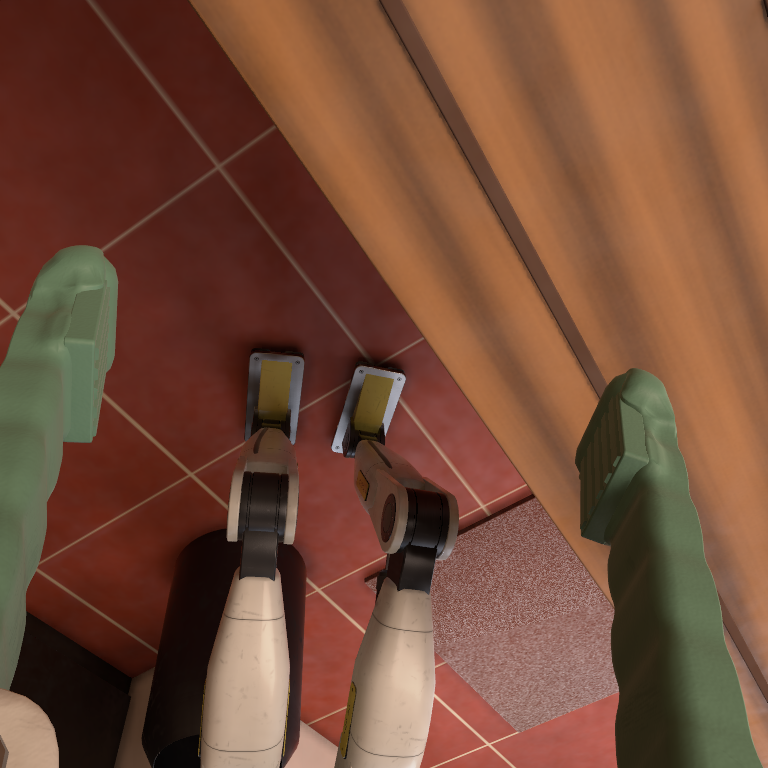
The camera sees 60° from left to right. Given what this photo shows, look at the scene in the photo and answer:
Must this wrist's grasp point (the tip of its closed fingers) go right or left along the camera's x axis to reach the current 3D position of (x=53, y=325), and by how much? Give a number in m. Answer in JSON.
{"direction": "left", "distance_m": 0.060}

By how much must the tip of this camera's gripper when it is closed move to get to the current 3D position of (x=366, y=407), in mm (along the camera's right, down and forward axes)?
(-30, 53, 1184)

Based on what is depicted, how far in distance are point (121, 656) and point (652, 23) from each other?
1.922 m

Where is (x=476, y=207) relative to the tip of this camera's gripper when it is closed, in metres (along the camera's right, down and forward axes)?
(0.051, -0.081, 0.152)

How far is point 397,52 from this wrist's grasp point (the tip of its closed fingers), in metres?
0.177

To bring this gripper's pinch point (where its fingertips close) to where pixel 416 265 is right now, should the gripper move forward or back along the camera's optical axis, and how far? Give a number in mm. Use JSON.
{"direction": "forward", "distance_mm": 166}

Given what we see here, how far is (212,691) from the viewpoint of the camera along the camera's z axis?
0.820 metres

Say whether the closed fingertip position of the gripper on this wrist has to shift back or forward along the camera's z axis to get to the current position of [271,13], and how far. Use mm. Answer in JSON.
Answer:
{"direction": "forward", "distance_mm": 99}

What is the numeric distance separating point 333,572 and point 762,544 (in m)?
1.310

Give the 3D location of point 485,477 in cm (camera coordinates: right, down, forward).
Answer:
(23.5, 21.6, 155.0)

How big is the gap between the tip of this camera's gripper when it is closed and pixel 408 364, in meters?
1.188

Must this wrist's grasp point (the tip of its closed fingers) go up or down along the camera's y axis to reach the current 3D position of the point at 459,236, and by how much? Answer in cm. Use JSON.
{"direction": "up", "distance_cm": 6.9}

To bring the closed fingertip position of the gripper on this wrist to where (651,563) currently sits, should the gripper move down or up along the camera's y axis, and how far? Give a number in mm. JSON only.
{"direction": "down", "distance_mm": 37}

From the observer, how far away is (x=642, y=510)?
0.436ft

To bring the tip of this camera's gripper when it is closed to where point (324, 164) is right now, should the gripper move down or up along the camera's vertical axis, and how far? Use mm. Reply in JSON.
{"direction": "up", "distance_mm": 97}

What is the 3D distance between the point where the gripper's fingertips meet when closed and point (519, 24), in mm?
195

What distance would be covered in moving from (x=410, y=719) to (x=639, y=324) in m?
0.675

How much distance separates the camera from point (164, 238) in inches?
46.30

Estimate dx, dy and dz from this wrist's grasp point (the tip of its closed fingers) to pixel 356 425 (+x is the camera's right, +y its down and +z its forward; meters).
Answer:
(-0.051, 0.091, 1.197)

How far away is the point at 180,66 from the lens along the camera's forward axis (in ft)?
3.381
